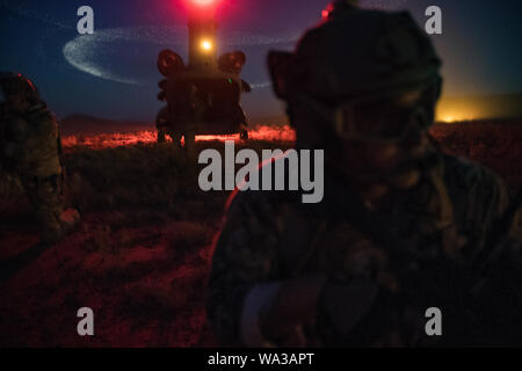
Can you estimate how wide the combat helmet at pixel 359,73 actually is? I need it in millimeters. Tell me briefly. 221 millimeters or so.
